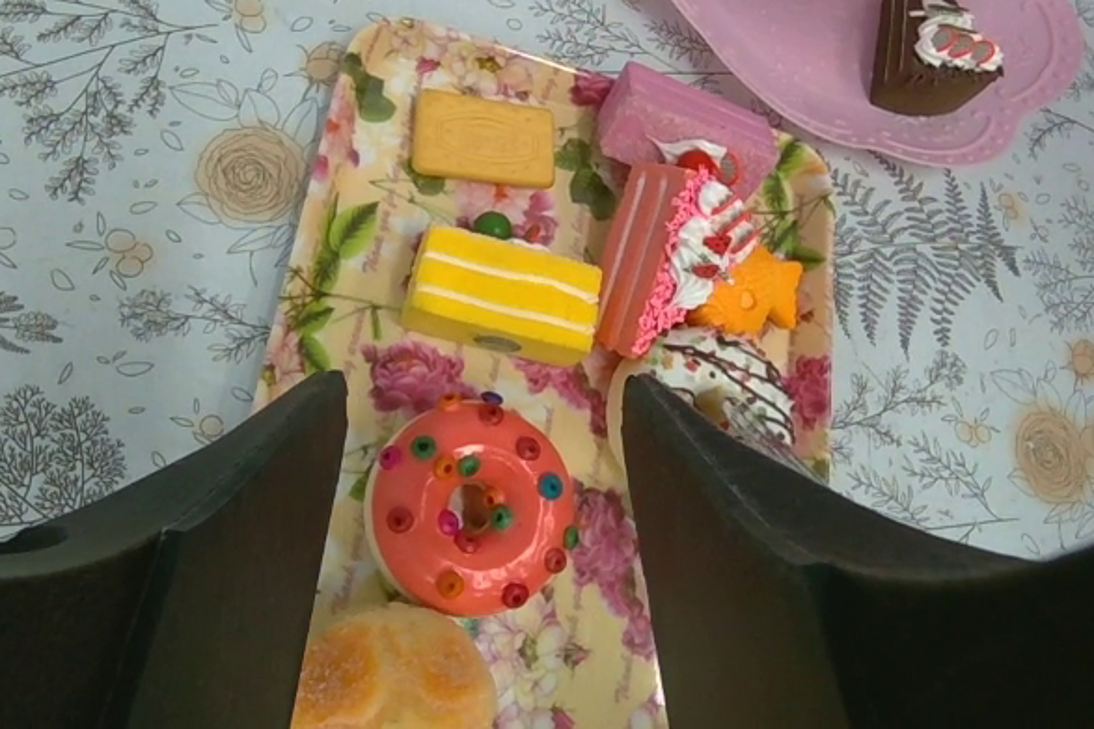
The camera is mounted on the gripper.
> Would pulling the chocolate cake near [936, 58] toward the red doughnut mean dragging it to the left in the image?
yes
> To protect a centred gripper from the chocolate cake near [936, 58], on which side should a bumper pad go, right or left?
right
